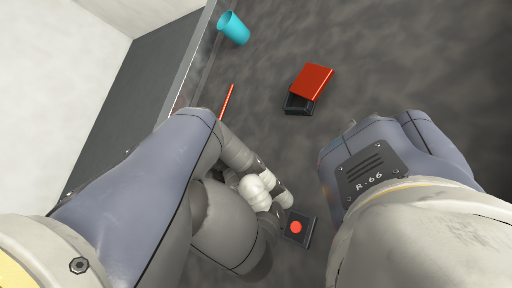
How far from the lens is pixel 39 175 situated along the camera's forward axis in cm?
440.9

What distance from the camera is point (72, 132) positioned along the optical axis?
4.670m

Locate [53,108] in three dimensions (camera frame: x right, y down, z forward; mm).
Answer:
(-3513, -616, 4441)

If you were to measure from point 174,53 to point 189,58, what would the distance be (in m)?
2.946

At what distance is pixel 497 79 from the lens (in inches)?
13.61

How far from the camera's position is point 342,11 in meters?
0.573

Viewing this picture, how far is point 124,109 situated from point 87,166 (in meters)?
1.176

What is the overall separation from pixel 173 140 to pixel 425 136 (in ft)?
0.416

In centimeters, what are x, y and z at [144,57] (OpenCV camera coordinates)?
(-187.2, -145.2, 429.7)

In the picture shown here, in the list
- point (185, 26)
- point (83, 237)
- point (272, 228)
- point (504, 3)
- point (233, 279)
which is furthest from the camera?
point (185, 26)

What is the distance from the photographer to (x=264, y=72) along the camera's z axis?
676 mm

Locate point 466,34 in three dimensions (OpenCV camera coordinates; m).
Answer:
(0.321, -0.167, 0.390)

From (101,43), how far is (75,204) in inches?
231.34

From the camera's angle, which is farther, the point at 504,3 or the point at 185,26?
the point at 185,26

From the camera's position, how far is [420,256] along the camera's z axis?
46 mm

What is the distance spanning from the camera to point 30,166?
4.313m

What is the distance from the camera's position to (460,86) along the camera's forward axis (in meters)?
0.371

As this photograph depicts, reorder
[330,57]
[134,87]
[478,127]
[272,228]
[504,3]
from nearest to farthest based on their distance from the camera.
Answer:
[272,228] < [478,127] < [504,3] < [330,57] < [134,87]

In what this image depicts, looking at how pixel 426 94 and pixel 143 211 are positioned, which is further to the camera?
pixel 426 94

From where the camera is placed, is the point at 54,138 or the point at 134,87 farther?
the point at 54,138

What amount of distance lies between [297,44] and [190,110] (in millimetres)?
564

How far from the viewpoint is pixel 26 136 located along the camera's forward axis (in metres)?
4.235

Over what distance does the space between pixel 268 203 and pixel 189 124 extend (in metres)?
0.067
